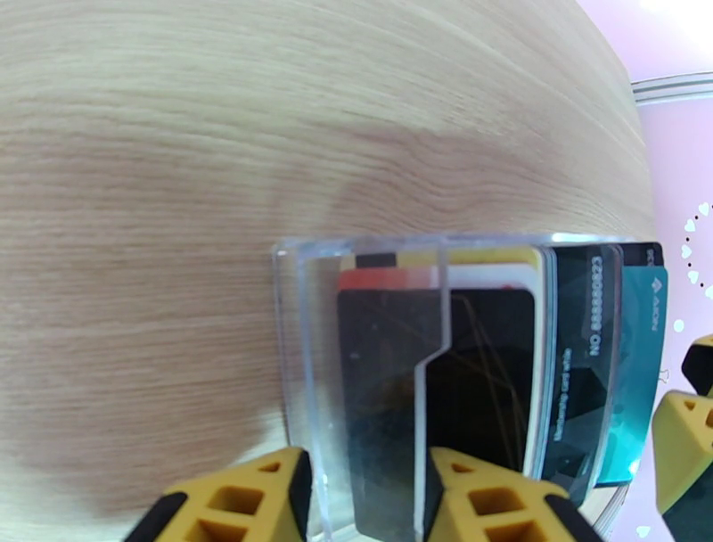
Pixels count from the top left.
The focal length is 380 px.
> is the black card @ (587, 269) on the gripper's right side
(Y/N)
Y
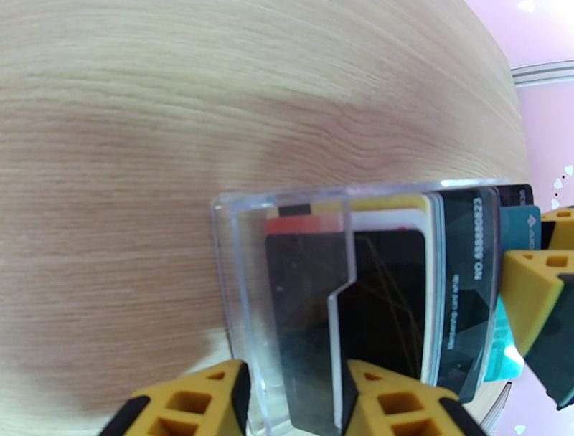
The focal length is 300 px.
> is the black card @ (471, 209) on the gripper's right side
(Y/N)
Y
